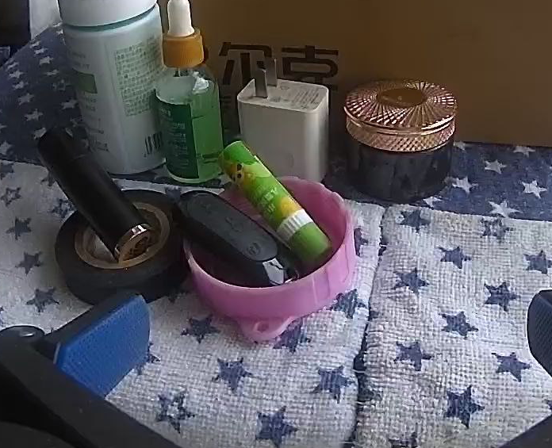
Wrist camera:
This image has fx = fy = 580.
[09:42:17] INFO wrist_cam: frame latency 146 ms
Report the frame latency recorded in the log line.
The recorded frame latency is 146 ms.
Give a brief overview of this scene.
Small household items are arranged on patterned cloth, including bottles, a charger, a jar and a roll of black tape. A pink container in the middle holds a green tube and a shiny black object. Blue and black gripper parts show at the lower edges.
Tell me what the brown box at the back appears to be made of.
Cardboard
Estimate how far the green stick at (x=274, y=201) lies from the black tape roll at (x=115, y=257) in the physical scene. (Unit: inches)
2.9
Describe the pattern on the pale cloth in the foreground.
The pale cloth is covered in dark blue stars.
